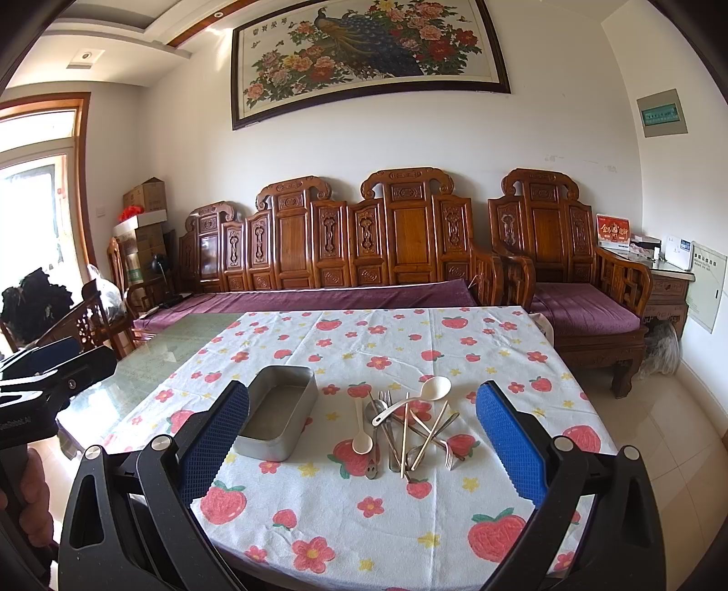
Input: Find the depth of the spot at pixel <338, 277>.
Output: 1.62 metres
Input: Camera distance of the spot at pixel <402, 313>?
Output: 0.90 metres
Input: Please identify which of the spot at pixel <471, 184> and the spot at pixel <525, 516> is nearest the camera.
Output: the spot at pixel <525, 516>
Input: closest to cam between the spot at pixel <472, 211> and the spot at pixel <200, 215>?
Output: the spot at pixel <472, 211>
